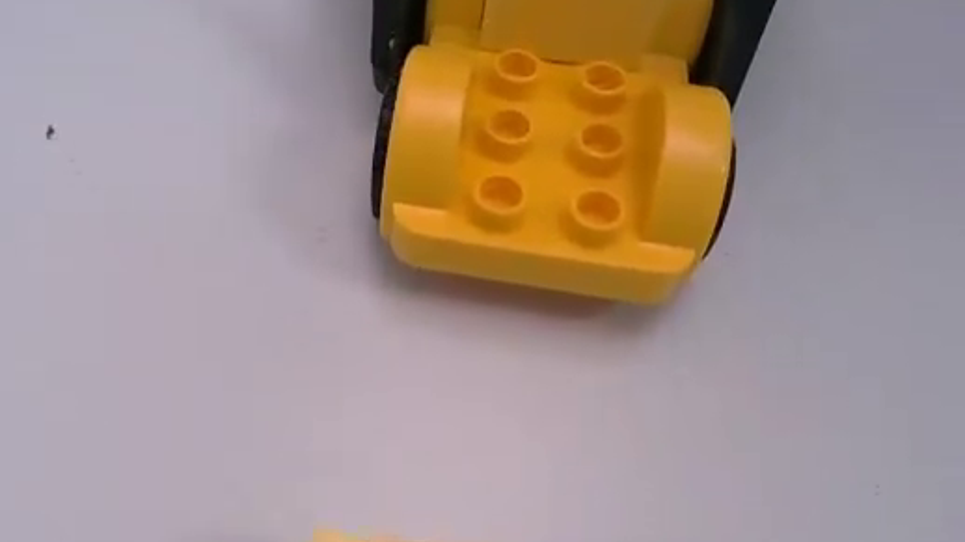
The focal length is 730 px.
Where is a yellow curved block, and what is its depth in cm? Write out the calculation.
Location: (556, 176)
Edge pixels: (388, 148), (722, 196)
Size in the image = √((722 − 388)² + (196 − 148)²) = 337 px
Real size ≈ 5.5 cm
Distance from the camera = focal length × real size ÷ size in the image = 730 × 5.5 ÷ 337 = 11.9 cm
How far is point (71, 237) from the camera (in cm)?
14.2
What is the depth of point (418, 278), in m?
0.14
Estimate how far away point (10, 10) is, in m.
0.17
